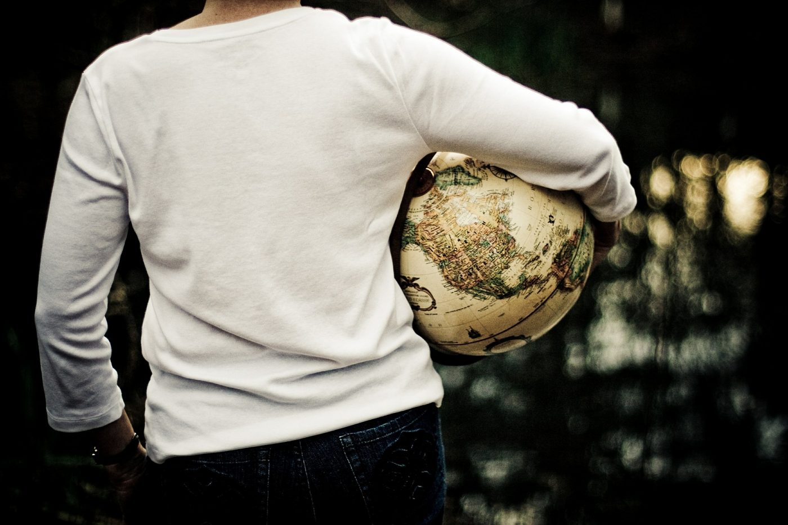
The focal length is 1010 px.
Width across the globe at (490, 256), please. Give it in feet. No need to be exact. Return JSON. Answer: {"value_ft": 1}
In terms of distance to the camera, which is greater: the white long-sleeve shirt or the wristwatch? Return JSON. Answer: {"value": "wristwatch"}
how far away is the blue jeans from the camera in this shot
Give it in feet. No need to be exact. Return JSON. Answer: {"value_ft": 4}
